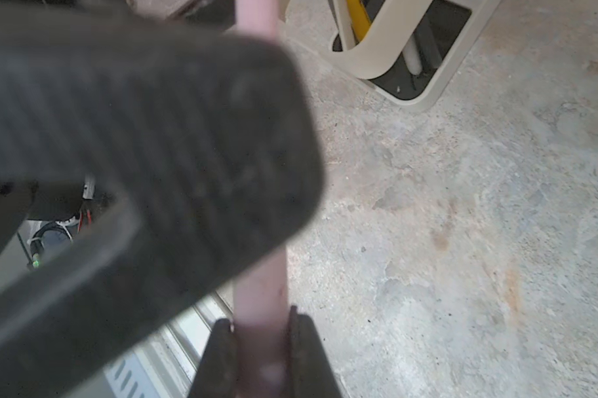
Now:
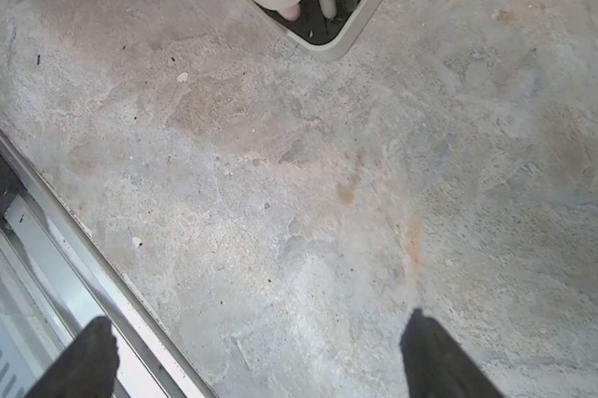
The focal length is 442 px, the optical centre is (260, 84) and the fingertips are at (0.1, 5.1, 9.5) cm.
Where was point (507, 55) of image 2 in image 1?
out of view
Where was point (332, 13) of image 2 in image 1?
[418, 69]
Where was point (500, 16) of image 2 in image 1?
[591, 66]
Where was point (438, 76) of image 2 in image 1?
[529, 127]
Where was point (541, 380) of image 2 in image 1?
out of view
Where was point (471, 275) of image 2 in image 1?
[575, 326]
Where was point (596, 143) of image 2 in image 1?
out of view
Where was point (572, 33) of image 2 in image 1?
out of view
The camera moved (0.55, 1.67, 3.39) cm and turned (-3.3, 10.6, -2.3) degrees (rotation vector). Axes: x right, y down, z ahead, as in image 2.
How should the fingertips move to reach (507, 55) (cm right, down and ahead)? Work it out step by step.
Same point in image 1: out of view, so can't triangulate
Estimated depth ≈ 23.5 cm
Right of the camera ≈ 13.2 cm
Down from the camera ≈ -1.4 cm
From the fingertips = (right, down, depth) - fingertips = (13.2, -1.4, 23.5) - (0.1, 5.1, 9.5) = (13.1, -6.5, 14.0) cm
Would the fingertips close on that exact spot? no
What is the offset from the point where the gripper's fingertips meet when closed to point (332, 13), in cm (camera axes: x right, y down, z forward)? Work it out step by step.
Same point in image 1: (418, 69)
Lens distortion: small, but non-square pixels can throw off triangulation
Estimated depth ≈ 26.1 cm
Right of the camera ≈ 4.3 cm
Down from the camera ≈ -3.9 cm
From the fingertips = (right, down, depth) - fingertips = (4.3, -3.9, 26.1) - (0.1, 5.1, 9.5) = (4.2, -9.0, 16.6) cm
Would the fingertips close on that exact spot? no
